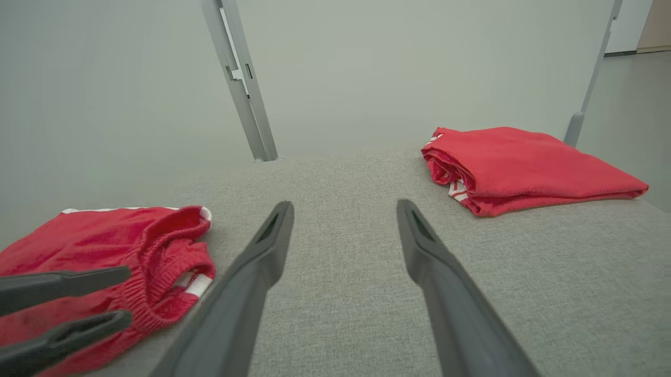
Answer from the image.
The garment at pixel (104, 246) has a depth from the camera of 22.4 centimeters.
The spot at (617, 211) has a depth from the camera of 25.1 centimeters.
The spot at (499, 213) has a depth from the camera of 25.8 centimeters.
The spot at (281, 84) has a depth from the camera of 67.5 centimeters.
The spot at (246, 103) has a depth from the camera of 70.9 centimeters.
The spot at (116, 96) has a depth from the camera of 67.5 centimeters.
